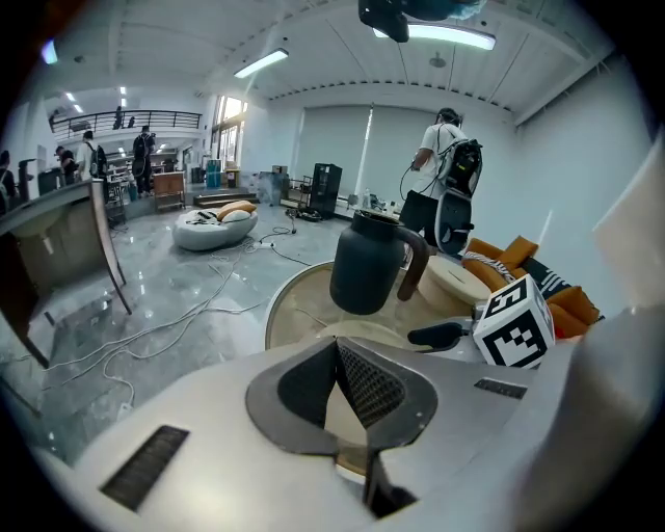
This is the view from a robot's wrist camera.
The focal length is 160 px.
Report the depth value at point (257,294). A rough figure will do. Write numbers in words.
ninety-six centimetres
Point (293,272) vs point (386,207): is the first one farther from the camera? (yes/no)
no
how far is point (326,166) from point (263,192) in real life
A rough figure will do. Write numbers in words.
one hundred ninety-four centimetres
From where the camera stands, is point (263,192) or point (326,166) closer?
point (326,166)
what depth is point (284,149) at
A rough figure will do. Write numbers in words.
three hundred fifty-three centimetres
